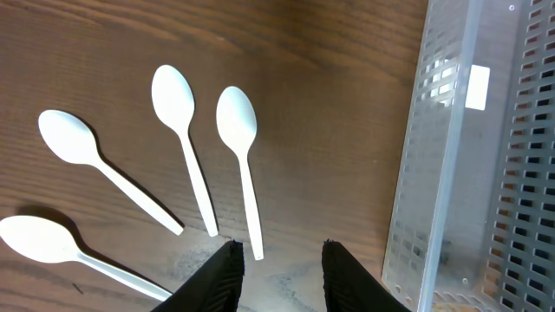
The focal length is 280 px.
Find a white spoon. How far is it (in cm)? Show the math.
Location: (172, 94)
Opposite edges: (164, 65), (203, 219)
Apparent span = √((203 - 164)² + (219 - 65)²) = 159 px
True span ≈ 15.4 cm
Distance from the camera = focal length · true span / apparent span = 280 · 15.4 / 159 = 27.1 cm
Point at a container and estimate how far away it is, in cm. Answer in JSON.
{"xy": [469, 263], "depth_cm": 29.4}
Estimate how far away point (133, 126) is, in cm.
26.8
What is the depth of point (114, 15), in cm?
26.7
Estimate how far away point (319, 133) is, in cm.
28.3
